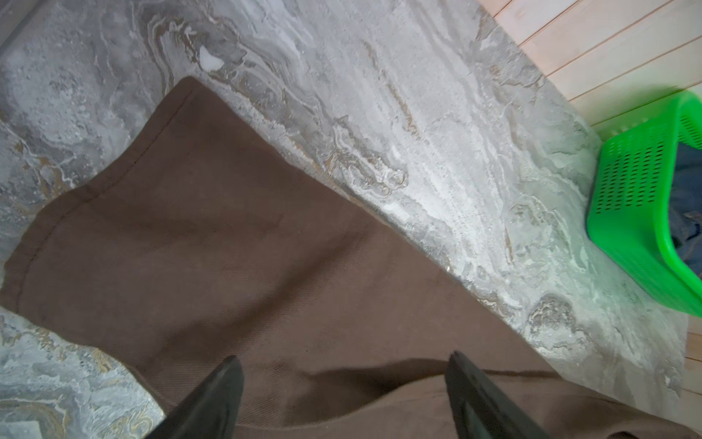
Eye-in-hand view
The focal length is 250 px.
**Question:** Say the depth of pixel <590, 122>.
A. 1.023 m
B. 0.307 m
C. 0.459 m
D. 0.685 m
**Answer:** C. 0.459 m

**Question:** Say the depth of pixel <427, 270>.
A. 0.285 m
B. 0.420 m
**Answer:** A. 0.285 m

**Question:** Say the depth of pixel <116, 192>.
A. 0.373 m
B. 1.418 m
C. 0.727 m
D. 0.191 m
**Answer:** D. 0.191 m

**Question:** Say the depth of pixel <109, 330>.
A. 0.366 m
B. 0.185 m
**Answer:** B. 0.185 m

**Question:** Say the depth of pixel <300, 126>.
A. 0.248 m
B. 0.117 m
**Answer:** A. 0.248 m

**Question:** Say the depth of pixel <550, 290>.
A. 0.375 m
B. 0.082 m
C. 0.175 m
D. 0.038 m
**Answer:** A. 0.375 m

